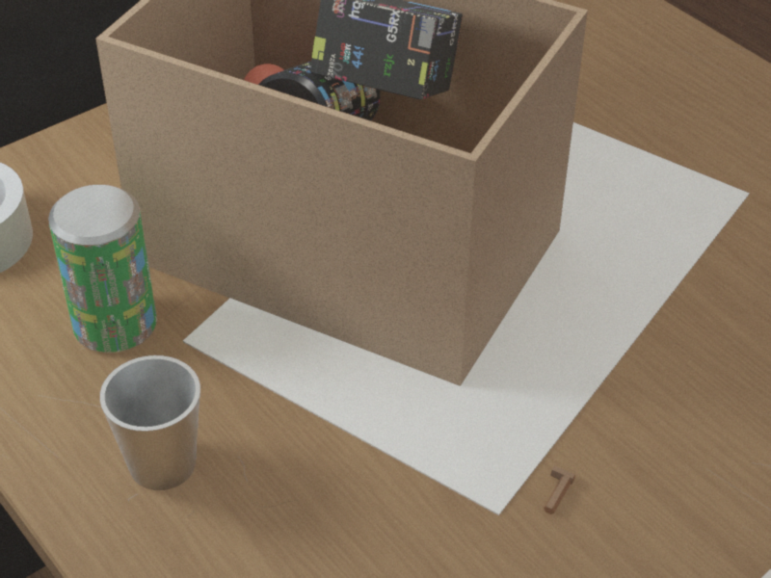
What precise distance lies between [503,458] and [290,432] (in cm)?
15.8

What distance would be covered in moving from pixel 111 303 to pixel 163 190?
0.100m

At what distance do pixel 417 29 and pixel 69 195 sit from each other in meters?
0.284

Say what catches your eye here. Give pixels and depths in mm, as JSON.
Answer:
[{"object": "can", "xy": [104, 268], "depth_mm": 1002}, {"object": "cup", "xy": [152, 405], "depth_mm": 983}]

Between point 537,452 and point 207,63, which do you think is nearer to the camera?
point 537,452

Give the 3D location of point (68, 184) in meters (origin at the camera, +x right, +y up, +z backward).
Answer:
(-0.280, 0.093, -1.214)

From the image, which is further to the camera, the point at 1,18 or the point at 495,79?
the point at 1,18

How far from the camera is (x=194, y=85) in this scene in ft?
3.184

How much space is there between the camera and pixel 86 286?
3.329 feet

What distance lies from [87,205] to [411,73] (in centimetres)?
25.6

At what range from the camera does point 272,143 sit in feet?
3.184

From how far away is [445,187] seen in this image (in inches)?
36.14

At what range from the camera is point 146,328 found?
106.8cm

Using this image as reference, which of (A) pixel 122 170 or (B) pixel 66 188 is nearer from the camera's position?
(A) pixel 122 170

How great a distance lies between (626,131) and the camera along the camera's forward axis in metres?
1.273

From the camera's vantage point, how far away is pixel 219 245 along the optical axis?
3.522ft

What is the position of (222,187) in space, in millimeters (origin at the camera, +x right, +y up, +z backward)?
(-122, 76, -1027)

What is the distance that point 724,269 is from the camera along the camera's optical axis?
114.2cm
